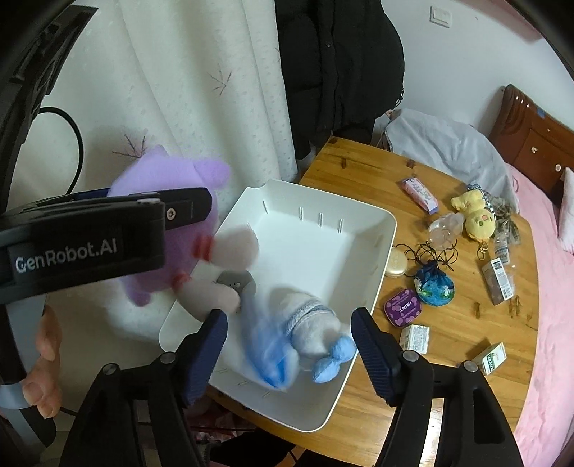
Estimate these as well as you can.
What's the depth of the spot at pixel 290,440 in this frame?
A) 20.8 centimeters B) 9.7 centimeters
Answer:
A
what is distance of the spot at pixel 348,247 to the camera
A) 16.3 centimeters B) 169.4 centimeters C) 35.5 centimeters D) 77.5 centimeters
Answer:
C
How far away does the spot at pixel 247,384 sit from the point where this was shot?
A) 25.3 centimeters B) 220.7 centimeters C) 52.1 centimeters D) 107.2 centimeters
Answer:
A
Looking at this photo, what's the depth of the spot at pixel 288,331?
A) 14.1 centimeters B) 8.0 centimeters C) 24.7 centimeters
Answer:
C
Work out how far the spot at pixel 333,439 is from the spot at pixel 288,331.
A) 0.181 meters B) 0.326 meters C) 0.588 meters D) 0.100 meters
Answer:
A
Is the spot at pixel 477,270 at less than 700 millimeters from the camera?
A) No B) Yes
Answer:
B
